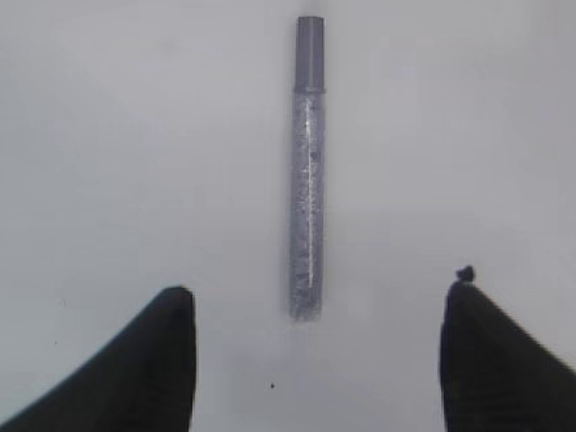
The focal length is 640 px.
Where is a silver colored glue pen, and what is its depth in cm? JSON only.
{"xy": [308, 104], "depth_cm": 26.9}
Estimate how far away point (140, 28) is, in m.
0.272
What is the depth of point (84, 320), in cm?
27.2
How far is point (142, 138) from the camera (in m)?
0.273
